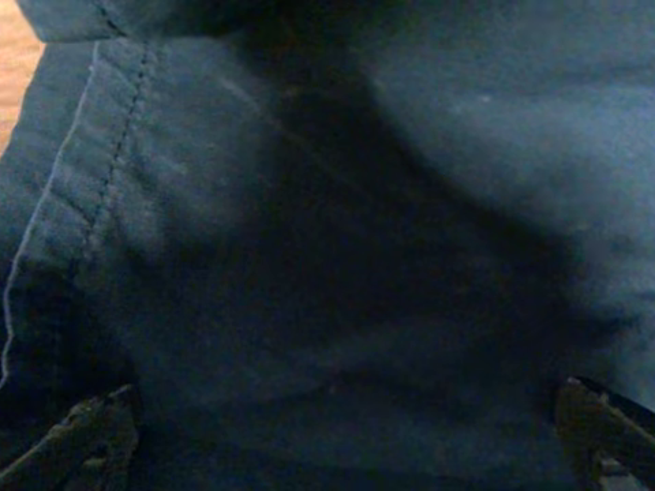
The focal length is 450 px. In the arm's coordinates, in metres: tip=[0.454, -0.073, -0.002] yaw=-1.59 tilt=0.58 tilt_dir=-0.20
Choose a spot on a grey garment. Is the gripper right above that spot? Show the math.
Grey garment: pixel (397, 210)
Spot straight below the gripper: (342, 398)
Offset right in the image: about 0.013 m
Offset up in the image: about 0.044 m
Image right, in the arm's axes = (cos(yaw), sin(yaw)) = (cos(-1.59), sin(-1.59)) = (-0.019, -1.000)
Image up, in the arm's axes = (-sin(yaw), cos(yaw)) = (1.000, -0.019)
Move = offset right * image right + offset up * image up = 0.013 * (-0.019, -1.000) + 0.044 * (1.000, -0.019) = (0.044, -0.014) m
Goal = tip + move = (0.454, -0.073) + (0.044, -0.014) = (0.498, -0.087) m
Distance to move = sqrt(0.044^2 + (-0.014)^2) = 0.046 m
Lined up (within 0.02 m)? 0.046 >= 0.02, so no
